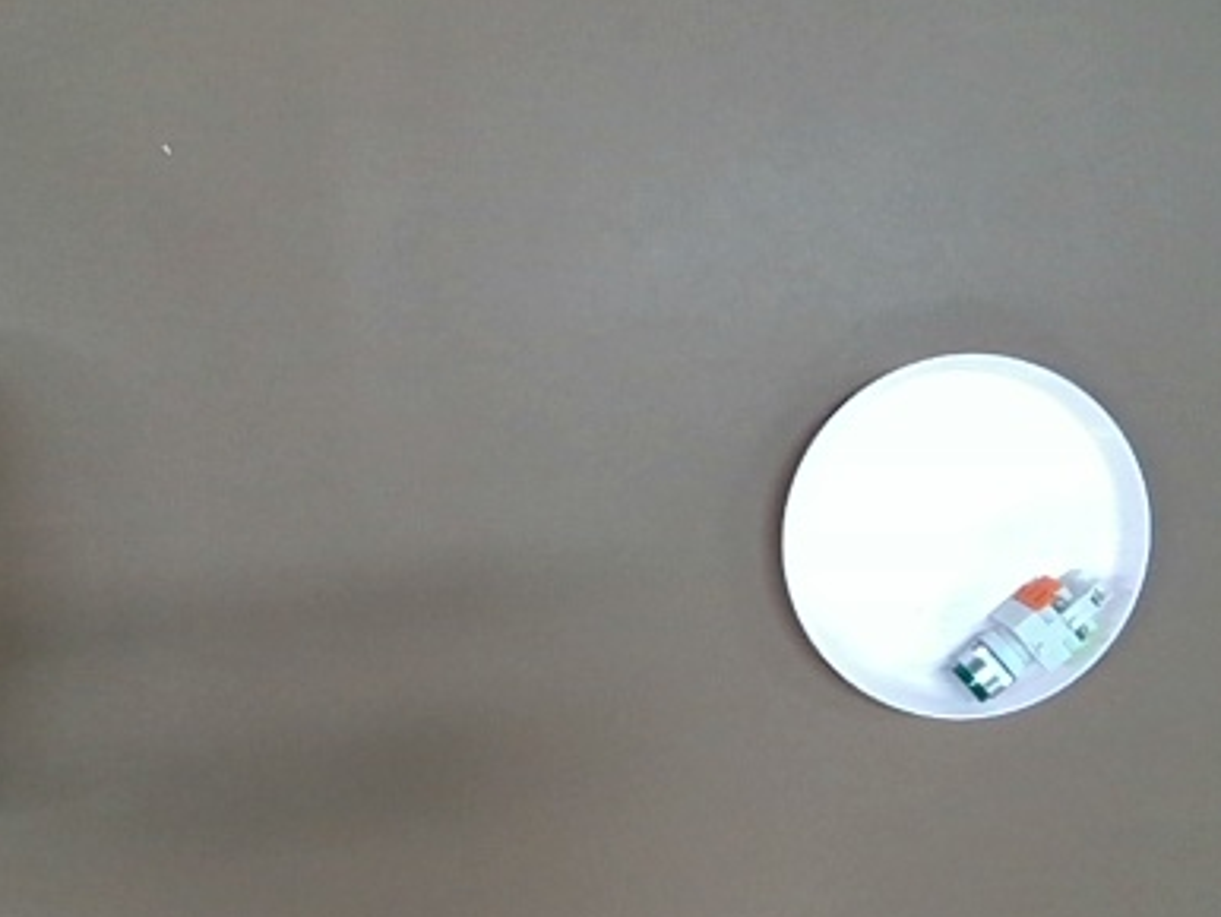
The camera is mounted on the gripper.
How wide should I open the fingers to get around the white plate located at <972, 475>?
About 187 mm.
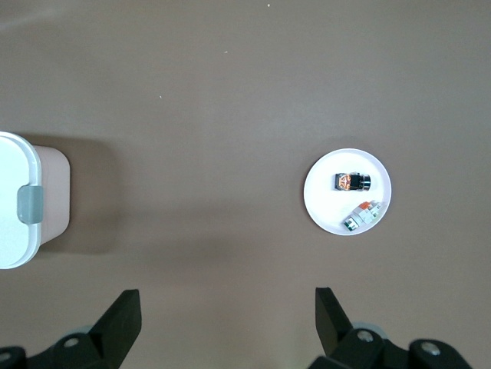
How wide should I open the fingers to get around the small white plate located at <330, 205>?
About 186 mm.
